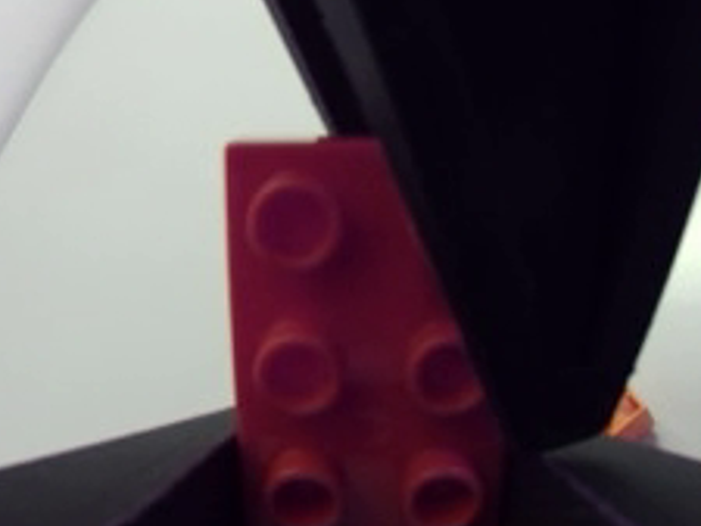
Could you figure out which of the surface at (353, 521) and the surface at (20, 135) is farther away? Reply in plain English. The surface at (20, 135) is the farther one.
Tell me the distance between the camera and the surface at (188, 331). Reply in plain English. Close to 0.363 m.
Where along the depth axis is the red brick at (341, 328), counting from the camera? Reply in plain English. That's 0.078 m.
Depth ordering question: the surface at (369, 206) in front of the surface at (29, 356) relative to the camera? yes
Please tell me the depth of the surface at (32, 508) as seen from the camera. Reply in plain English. About 0.052 m from the camera.
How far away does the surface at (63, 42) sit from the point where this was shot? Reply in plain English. Somewhere near 0.737 m.
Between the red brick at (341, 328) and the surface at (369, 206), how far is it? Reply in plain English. Straight line: 0.014 m.
